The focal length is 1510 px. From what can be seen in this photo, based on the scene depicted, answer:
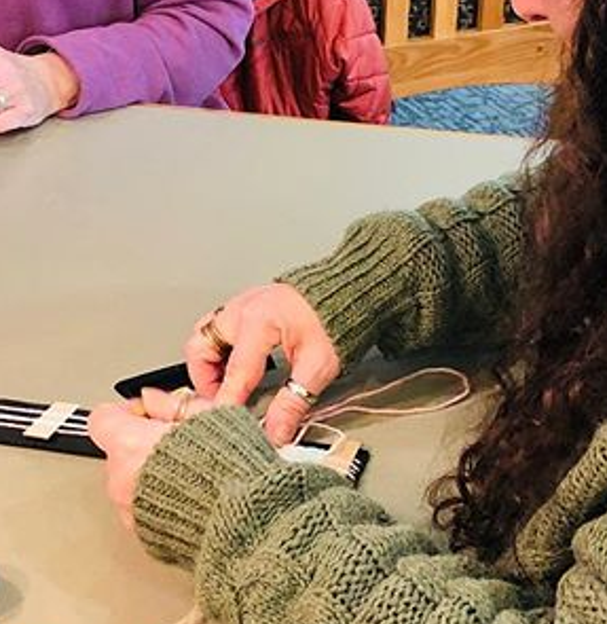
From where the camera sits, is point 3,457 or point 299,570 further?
point 3,457

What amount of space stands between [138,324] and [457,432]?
0.88ft

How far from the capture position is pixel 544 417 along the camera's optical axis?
0.92 m

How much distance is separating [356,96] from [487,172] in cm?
57

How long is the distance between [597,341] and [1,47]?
0.94 m

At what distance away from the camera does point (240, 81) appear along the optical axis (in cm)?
193

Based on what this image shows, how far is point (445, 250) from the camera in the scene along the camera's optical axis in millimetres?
1158

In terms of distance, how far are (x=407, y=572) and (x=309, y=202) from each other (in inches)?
22.0

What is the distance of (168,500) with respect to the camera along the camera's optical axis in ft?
2.98

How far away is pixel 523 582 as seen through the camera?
0.88 meters

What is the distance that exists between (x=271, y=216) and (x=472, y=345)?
0.24 meters

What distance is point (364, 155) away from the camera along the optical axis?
55.8 inches

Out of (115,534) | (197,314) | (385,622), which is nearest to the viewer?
(385,622)

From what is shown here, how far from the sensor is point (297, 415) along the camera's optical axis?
107cm

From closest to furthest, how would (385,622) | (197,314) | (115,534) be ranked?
(385,622) < (115,534) < (197,314)

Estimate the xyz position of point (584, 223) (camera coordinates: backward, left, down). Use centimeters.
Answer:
(-92, -17, -5)

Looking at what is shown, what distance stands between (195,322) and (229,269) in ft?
0.27

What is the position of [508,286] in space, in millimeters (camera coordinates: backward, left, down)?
(-1165, -158, -20)

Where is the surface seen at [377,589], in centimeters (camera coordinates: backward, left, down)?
(-83, -4, 15)

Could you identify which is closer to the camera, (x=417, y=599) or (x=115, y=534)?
(x=417, y=599)

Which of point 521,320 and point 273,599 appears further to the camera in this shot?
point 521,320

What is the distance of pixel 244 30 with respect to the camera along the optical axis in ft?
5.56

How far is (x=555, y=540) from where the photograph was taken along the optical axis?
0.84 metres
